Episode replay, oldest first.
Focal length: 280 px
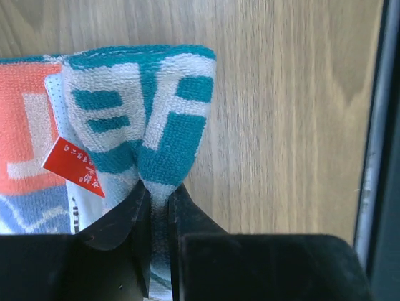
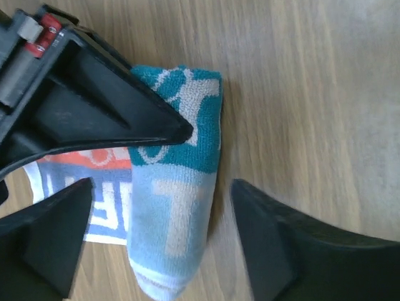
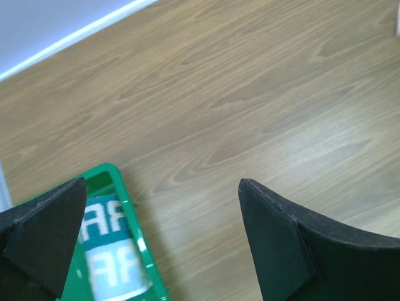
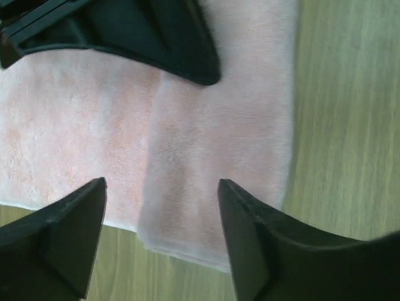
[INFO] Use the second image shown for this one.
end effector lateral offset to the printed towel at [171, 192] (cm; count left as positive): -0.5
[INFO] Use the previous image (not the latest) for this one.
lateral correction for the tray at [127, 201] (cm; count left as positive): 5.4
